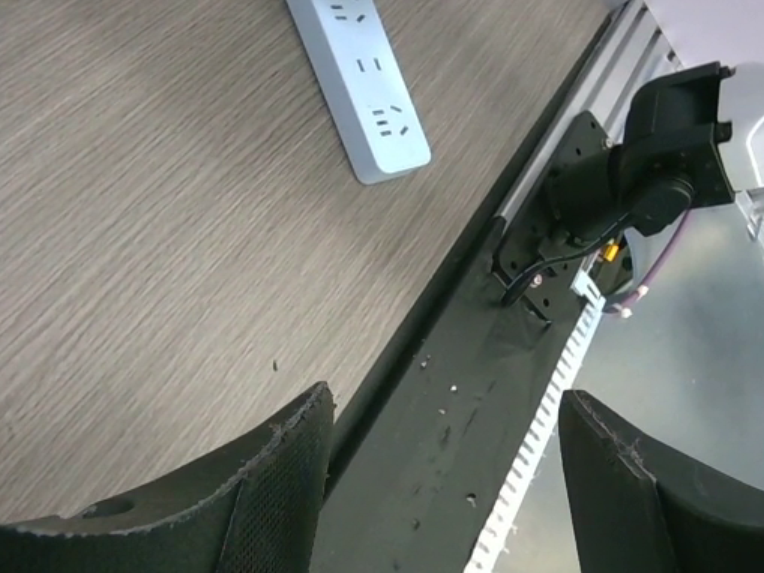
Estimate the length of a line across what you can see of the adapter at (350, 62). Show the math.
Actual size ≈ 4.9 cm
Edge pixels: (317, 76), (391, 47)
Size in the image = sqrt((391 - 317)^2 + (76 - 47)^2) = 79 px
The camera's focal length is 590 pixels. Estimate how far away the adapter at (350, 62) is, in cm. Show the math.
Distance = focal length * actual size / size in the image = 590 * 4.9 / 79 = 36.6 cm
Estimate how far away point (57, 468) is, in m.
0.24
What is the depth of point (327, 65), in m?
0.34
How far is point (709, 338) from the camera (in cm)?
61.5
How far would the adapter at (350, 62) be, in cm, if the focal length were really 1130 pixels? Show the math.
Distance = focal length * actual size / size in the image = 1130 * 4.9 / 79 = 70.1 cm
